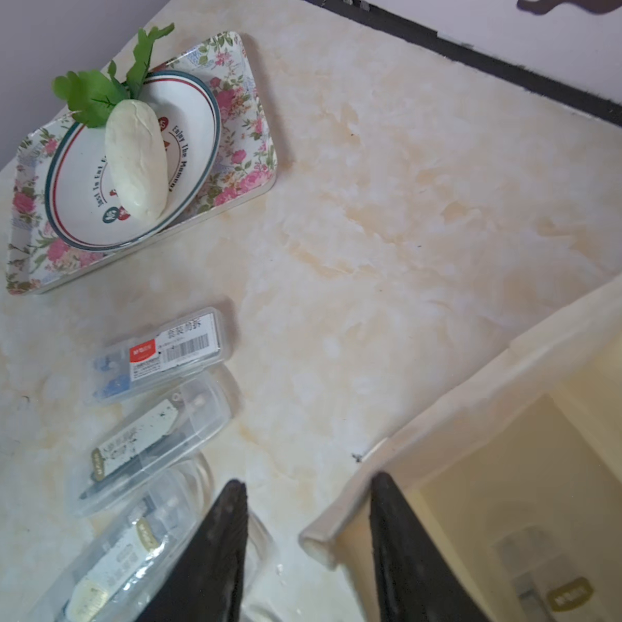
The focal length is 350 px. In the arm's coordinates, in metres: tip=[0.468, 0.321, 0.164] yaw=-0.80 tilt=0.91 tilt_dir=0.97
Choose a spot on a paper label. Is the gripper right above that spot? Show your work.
Paper label: pixel (115, 452)
Spot straight below the gripper: (364, 481)
Gap right in the picture ≈ -0.177 m
Gap up in the picture ≈ 0.014 m
Picture right, in the arm's axes = (cos(yaw), sin(yaw)) = (cos(-0.80), sin(-0.80)) = (0.697, -0.717)
Picture up, in the arm's axes = (-sin(yaw), cos(yaw)) = (0.717, 0.697)
Move = gap right × picture right + gap up × picture up = -0.177 × (0.697, -0.717) + 0.014 × (0.717, 0.697) = (-0.113, 0.137) m
Goal = tip + move = (0.468, 0.321) + (-0.113, 0.137) = (0.355, 0.458) m
Length of the move = √((-0.113)² + 0.137²) = 0.178 m
Lined up (within 0.02 m)? 0.178 ≥ 0.02, so no
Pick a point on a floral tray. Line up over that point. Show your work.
Floral tray: pixel (46, 262)
Spot straight below the gripper: (364, 481)
Gap right in the picture ≈ -0.316 m
Gap up in the picture ≈ 0.184 m
Picture right, in the arm's axes = (cos(yaw), sin(yaw)) = (cos(-0.80), sin(-0.80)) = (0.697, -0.717)
Picture up, in the arm's axes = (-sin(yaw), cos(yaw)) = (0.717, 0.697)
Move = gap right × picture right + gap up × picture up = -0.316 × (0.697, -0.717) + 0.184 × (0.717, 0.697) = (-0.088, 0.355) m
Goal = tip + move = (0.468, 0.321) + (-0.088, 0.355) = (0.380, 0.676) m
Length of the move = √((-0.088)² + 0.355²) = 0.366 m
Lined up to begin with (within 0.02 m)? 0.366 ≥ 0.02, so no
